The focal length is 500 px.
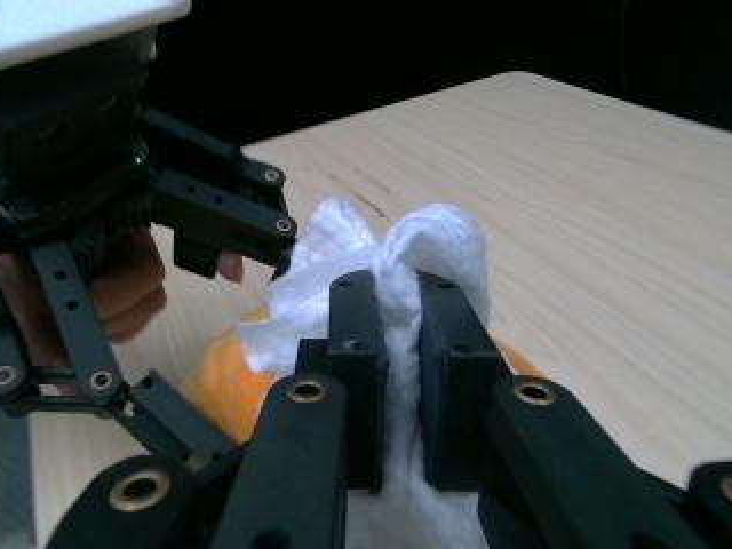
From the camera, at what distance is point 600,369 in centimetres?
26.7

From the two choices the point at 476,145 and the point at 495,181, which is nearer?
the point at 495,181

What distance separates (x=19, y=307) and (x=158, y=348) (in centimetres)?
15.1

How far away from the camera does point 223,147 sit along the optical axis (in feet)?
0.567

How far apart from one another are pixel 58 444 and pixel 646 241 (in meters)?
0.382

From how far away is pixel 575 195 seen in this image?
405 mm

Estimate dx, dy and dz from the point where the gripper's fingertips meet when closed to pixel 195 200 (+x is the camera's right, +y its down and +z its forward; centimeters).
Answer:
(-5.8, -3.1, 4.6)

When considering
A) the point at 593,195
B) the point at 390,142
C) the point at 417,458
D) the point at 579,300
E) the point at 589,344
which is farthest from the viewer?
the point at 390,142

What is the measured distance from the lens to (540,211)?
38.9cm

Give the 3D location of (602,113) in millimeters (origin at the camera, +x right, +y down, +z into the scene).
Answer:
(248, -169, 532)

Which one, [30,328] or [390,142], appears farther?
[390,142]

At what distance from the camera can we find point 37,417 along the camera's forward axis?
0.256 metres

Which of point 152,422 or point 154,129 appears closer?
point 152,422

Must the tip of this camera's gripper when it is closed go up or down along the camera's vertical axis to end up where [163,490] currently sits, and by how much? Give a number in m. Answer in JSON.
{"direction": "down", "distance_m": 0.017}

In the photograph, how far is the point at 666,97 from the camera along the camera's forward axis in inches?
59.55

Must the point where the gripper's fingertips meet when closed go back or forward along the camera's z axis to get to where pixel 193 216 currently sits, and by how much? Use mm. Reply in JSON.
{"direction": "forward", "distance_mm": 50}

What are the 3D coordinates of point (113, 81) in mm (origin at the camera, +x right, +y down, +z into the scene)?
(-71, -55, 136)

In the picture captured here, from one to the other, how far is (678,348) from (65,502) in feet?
1.039

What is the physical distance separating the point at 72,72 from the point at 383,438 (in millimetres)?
126

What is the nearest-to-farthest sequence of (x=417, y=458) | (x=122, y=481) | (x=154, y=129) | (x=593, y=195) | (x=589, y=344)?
1. (x=122, y=481)
2. (x=417, y=458)
3. (x=154, y=129)
4. (x=589, y=344)
5. (x=593, y=195)

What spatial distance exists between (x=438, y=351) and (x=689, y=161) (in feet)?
1.523

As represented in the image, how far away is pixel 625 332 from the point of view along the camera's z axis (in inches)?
11.27

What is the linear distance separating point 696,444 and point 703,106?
1593mm

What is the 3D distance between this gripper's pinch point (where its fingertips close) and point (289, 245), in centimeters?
6.3

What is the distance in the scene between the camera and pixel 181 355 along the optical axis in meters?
0.288

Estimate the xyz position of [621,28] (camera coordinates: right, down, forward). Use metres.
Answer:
(0.703, -0.680, 1.402)

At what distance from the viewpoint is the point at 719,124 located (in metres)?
1.479
